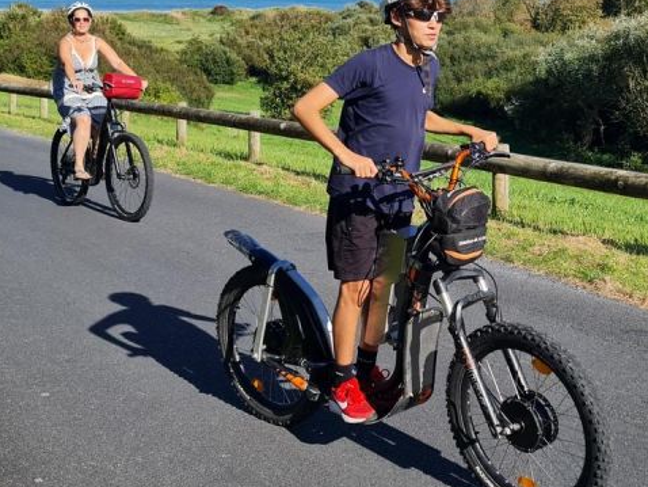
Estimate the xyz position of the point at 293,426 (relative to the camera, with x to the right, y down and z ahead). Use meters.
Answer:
(-0.15, 0.90, 4.77)

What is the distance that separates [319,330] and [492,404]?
3.09 ft

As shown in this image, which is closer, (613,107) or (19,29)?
(613,107)

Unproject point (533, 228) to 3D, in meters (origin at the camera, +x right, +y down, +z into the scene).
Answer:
(2.15, -0.15, 9.71)

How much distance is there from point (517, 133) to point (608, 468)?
117 ft

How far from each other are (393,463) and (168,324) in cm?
247

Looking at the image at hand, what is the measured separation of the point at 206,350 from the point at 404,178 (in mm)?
2523

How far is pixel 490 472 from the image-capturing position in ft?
13.2

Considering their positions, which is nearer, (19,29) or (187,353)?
(187,353)

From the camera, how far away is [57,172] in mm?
10629

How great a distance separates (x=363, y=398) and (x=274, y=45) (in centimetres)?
3578

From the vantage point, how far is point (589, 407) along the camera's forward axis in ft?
11.4

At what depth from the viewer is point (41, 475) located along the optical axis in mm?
4280

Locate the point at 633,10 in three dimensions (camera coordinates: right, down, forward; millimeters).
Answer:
(17108, -12853, 51338)

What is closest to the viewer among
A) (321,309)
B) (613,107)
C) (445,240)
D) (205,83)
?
(445,240)

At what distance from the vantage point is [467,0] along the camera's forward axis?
220 ft

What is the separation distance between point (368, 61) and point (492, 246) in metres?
5.02

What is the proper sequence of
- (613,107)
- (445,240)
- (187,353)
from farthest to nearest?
(613,107) > (187,353) > (445,240)

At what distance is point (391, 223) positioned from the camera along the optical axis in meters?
4.24

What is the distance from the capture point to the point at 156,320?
6518mm

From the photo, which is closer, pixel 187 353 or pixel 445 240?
pixel 445 240

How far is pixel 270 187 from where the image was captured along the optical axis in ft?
38.8

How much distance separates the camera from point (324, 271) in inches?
311
